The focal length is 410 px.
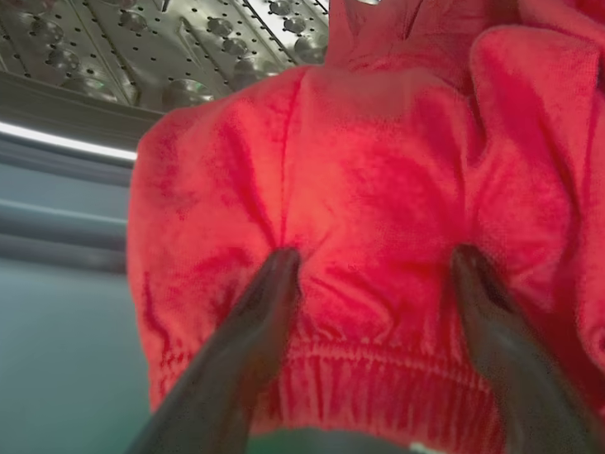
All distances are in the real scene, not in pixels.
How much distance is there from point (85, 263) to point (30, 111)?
0.142 ft

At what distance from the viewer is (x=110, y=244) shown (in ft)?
0.35

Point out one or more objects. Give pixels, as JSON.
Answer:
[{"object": "perforated steel drum", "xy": [92, 3]}]

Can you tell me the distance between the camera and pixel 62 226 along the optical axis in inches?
4.11

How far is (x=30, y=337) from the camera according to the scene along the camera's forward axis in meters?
0.09

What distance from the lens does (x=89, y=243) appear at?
0.10 metres

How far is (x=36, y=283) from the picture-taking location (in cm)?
9.8

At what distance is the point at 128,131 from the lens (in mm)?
118

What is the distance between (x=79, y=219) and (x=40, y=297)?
1.9cm

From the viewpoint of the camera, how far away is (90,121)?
0.12 m

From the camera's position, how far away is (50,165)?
4.27 inches

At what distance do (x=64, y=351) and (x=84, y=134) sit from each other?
54 mm

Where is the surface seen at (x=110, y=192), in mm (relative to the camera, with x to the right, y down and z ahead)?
(-48, -9, 111)

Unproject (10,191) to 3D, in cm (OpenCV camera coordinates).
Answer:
(-6.7, -0.8, 10.3)

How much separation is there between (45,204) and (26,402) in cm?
4.3
